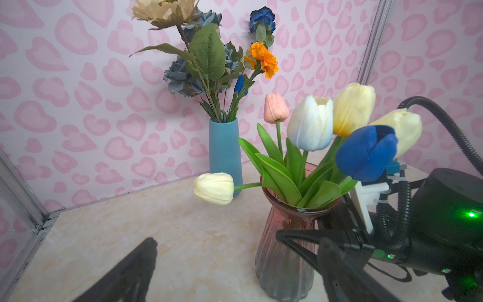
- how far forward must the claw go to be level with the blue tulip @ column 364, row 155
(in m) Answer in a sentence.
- The forward distance from the fingertips along the gripper's axis to the blue tulip @ column 364, row 155 is 0.058 meters.
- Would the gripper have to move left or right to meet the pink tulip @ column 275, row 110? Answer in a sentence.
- To reach the pink tulip @ column 275, row 110, the hand has to go right.
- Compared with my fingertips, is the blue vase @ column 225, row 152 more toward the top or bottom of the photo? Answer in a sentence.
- The blue vase @ column 225, row 152 is nearer the top of the photo than the fingertips.
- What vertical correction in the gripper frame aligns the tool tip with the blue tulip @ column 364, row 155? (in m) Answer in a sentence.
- For the arm to point straight at the blue tulip @ column 364, row 155, its up/down shift in the end effector's frame is 0.023 meters up.
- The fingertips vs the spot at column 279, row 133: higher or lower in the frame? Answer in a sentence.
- The fingertips are lower in the frame.
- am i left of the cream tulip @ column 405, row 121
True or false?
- true
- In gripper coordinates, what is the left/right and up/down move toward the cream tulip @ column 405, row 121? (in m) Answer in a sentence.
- The in-plane displacement from the gripper axis to the cream tulip @ column 405, row 121 amounts to 0.141 meters right and 0.046 meters up.
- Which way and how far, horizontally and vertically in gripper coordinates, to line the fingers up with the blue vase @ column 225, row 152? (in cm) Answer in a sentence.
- To line the gripper up with the blue vase @ column 225, row 152 in its own frame, it should move 1.9 centimeters left and 10.7 centimeters down.
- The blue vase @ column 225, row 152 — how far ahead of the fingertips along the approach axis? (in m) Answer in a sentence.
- Depth-wise, along the approach, the blue vase @ column 225, row 152 lies in front of the fingers by 0.319 meters.
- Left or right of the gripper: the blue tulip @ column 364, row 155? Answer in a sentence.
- The side of the gripper that the blue tulip @ column 364, row 155 is on is the right.
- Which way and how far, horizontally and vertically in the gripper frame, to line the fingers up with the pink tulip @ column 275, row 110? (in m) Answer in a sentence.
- The alignment correction needed for the pink tulip @ column 275, row 110 in gripper coordinates is 0.056 meters right and 0.032 meters up.
